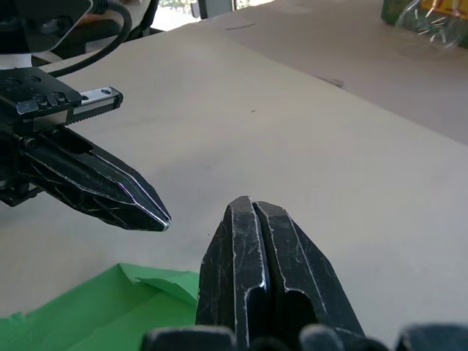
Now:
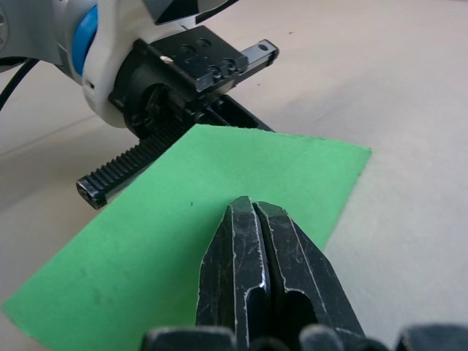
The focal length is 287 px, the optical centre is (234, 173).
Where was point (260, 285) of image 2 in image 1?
on the gripper
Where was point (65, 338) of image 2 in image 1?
out of view
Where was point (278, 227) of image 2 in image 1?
on the gripper
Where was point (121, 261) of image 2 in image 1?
out of view
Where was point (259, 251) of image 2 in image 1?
on the gripper
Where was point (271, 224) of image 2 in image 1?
on the gripper
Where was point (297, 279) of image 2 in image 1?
on the gripper
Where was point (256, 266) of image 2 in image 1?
on the gripper
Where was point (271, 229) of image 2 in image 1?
on the gripper
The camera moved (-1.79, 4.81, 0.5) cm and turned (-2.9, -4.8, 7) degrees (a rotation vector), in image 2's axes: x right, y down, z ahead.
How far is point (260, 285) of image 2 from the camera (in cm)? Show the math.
Same point in image 1: it moves with the camera, so can't triangulate
Depth ≈ 5.8 cm
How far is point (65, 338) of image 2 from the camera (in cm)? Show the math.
Same point in image 1: out of view, so can't triangulate
Depth ≈ 8.3 cm
